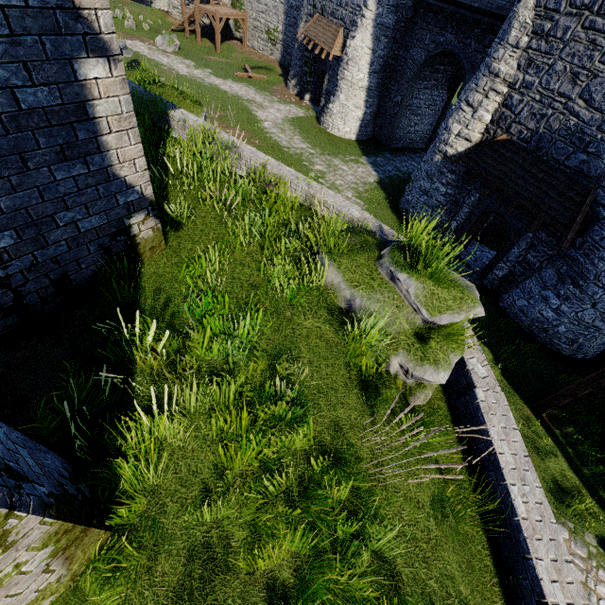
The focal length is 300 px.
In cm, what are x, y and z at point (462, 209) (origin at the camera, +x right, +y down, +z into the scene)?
(790, -459, 1492)

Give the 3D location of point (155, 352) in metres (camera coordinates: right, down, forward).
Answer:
(-2.06, 0.70, 4.24)

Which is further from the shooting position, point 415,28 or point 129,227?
point 415,28

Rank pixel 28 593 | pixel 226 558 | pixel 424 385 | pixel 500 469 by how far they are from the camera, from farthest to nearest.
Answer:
pixel 424 385 → pixel 500 469 → pixel 226 558 → pixel 28 593

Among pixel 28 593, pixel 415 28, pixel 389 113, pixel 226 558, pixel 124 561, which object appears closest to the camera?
pixel 28 593

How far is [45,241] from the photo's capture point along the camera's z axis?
3.81m

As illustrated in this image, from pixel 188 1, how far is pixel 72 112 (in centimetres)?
4609

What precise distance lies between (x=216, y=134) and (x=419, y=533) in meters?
9.91

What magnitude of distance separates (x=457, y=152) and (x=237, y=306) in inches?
570

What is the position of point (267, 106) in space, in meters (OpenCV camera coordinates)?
(-2.92, -16.16, 24.92)

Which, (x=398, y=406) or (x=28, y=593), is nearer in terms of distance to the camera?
(x=28, y=593)

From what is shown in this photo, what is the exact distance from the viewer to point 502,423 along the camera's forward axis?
4531mm

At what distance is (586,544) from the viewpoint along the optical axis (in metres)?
7.61

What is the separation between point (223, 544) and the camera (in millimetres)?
3049

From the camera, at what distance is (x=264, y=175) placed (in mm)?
8289

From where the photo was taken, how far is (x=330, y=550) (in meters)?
3.28

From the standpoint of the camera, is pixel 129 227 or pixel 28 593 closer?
pixel 28 593

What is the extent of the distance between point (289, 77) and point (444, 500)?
33827mm

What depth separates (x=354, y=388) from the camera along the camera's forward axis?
442cm

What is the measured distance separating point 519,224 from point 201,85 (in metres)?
25.8

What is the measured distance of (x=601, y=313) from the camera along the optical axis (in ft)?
34.3

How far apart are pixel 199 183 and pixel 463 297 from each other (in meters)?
6.12

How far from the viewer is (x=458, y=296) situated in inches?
192
